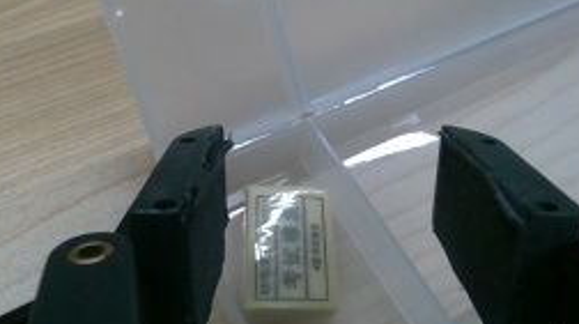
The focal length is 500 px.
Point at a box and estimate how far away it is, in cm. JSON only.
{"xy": [352, 5], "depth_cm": 14.3}
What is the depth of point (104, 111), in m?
0.16
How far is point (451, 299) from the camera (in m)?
0.14
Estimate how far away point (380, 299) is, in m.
0.13
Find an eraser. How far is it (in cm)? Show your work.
Pixel: (288, 249)
Opposite edges: (289, 187), (289, 315)
Apparent size = 315 - 187 = 128 px
Real size: about 3.3 cm
Distance = focal length * real size / apparent size = 500 * 3.3 / 128 = 12.9 cm
